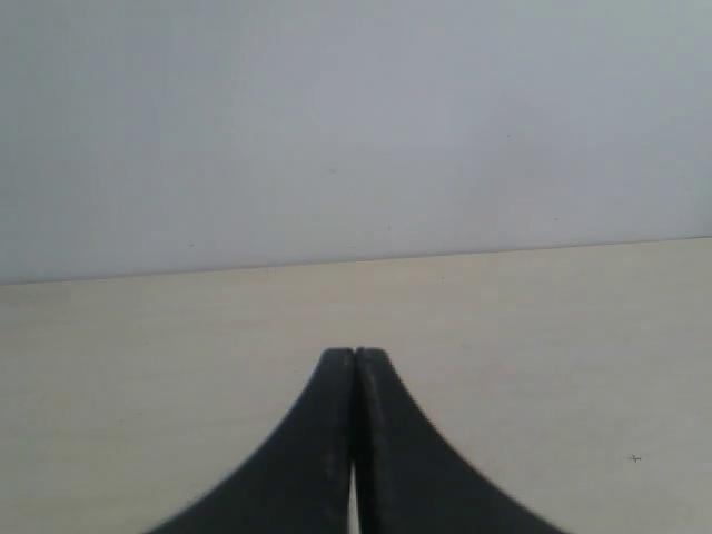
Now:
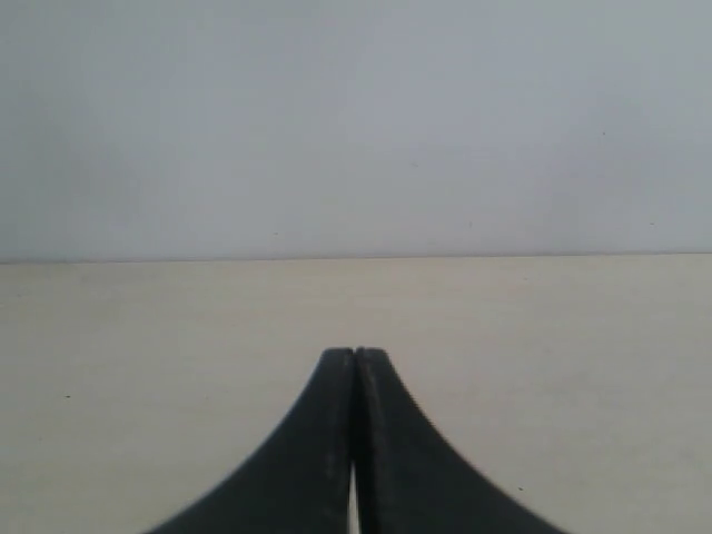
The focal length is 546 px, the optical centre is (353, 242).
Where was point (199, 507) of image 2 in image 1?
on the gripper
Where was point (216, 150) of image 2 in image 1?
[121, 162]
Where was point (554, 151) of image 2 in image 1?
[462, 154]
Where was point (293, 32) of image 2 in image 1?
[197, 40]
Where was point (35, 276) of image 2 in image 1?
out of view
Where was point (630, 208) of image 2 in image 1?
[534, 205]
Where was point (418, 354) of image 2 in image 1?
hidden
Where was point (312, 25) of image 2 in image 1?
[216, 32]
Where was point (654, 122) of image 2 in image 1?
[551, 124]
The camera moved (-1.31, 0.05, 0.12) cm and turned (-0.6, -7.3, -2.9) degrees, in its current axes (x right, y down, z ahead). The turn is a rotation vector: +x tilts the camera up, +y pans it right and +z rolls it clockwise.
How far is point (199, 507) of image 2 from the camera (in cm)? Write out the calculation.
Same point in image 1: it moves with the camera, so can't triangulate
Depth ≈ 6.2 cm
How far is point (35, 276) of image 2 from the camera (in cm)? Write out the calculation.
Same point in image 1: out of view, so can't triangulate
Depth ≈ 64.6 cm
